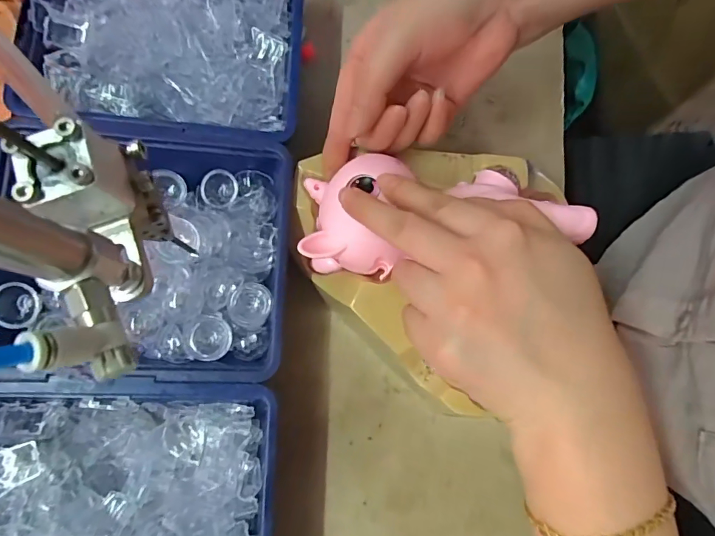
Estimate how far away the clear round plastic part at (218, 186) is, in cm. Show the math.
Edge pixels: (199, 188), (238, 188)
Physical size ≈ 2.6 cm
Apparent size = 238 - 199 = 39 px
Focal length ≈ 440 px
Distance = focal length · physical size / apparent size = 440 · 2.6 / 39 = 29.3 cm
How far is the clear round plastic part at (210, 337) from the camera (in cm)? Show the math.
Edge pixels: (182, 337), (232, 337)
Physical size ≈ 2.9 cm
Apparent size = 232 - 182 = 50 px
Distance = focal length · physical size / apparent size = 440 · 2.9 / 50 = 25.5 cm
